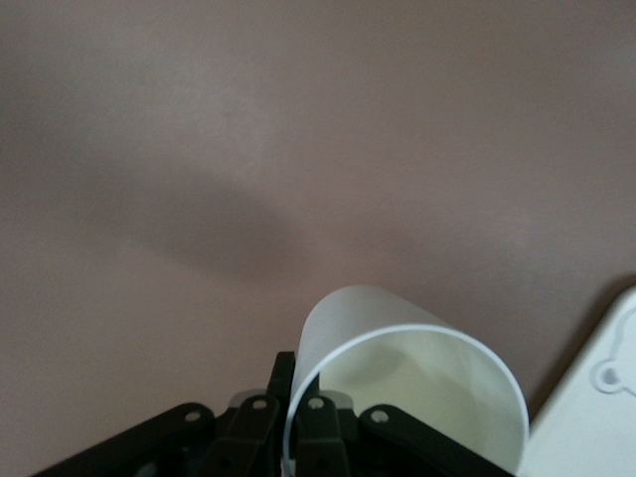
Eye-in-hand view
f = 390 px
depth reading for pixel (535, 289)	12.2 in
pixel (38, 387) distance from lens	13.2 in
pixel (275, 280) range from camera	12.4 in
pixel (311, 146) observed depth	11.6 in
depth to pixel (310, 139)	11.6 in
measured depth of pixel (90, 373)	13.1 in
